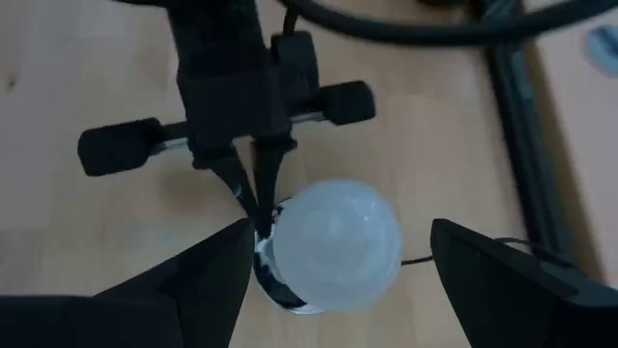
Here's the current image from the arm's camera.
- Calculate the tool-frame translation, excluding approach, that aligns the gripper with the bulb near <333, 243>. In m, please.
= left 0.000, down 0.028
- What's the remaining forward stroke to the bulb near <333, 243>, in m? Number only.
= 0.034
